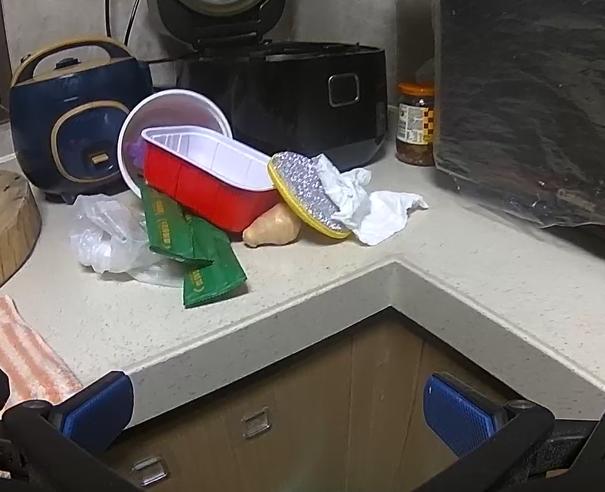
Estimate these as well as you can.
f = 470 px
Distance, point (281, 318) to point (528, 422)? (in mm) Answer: Somewhere around 293 mm.
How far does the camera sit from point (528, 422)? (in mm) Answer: Around 81 mm.
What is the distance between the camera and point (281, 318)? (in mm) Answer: 366 mm or so.
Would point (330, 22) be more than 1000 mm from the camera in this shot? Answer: No.
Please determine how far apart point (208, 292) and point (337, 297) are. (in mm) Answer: It's about 110 mm.
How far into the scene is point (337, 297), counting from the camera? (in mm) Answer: Looks like 395 mm.
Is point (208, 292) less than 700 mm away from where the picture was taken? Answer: Yes.
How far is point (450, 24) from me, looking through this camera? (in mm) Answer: Looks like 454 mm.
